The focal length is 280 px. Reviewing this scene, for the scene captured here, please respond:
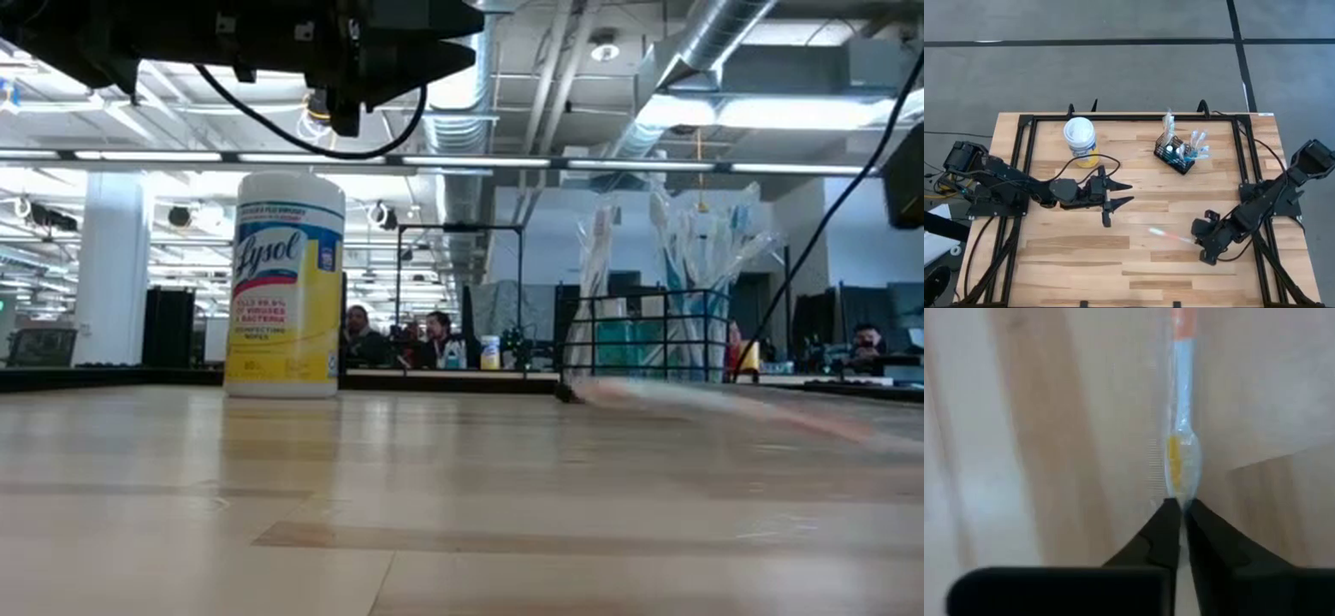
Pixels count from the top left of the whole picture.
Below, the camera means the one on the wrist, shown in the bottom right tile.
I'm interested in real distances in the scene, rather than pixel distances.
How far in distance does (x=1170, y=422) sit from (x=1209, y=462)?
0.022 m

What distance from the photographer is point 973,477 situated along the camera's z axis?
13.9cm

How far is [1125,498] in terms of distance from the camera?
0.116 meters

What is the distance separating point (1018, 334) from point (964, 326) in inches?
1.22

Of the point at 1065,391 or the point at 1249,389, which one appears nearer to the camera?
the point at 1249,389

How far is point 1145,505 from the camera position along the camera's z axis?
0.113 metres

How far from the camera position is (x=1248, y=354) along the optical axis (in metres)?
0.102

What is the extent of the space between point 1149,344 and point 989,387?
0.079 m

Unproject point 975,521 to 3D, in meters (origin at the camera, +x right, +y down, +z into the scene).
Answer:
(-0.072, 0.028, 0.139)

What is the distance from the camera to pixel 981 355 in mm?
139

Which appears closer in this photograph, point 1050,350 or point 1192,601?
point 1192,601

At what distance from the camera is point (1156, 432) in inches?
4.42

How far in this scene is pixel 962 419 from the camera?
0.142 meters

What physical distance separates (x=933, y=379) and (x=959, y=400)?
1.9cm

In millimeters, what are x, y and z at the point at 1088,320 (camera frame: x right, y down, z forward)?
(-17, -61, 123)

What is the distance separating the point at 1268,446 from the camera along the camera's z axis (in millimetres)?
99
